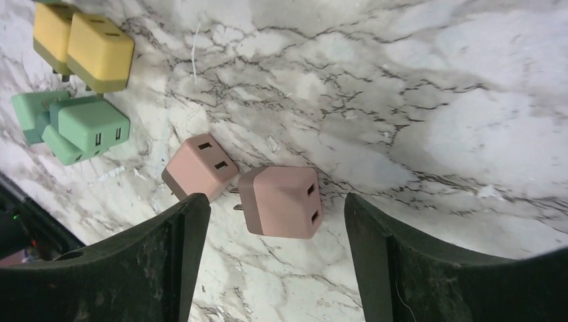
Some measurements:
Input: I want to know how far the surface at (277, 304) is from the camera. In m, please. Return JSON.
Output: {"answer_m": 0.244}
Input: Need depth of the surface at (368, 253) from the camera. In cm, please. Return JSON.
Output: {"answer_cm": 10.7}
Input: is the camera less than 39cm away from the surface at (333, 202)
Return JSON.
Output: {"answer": true}
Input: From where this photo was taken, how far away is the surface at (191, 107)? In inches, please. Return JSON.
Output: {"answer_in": 8.5}
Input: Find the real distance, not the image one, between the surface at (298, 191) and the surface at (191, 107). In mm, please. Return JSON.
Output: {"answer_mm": 108}
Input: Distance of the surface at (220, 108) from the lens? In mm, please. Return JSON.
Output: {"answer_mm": 204}
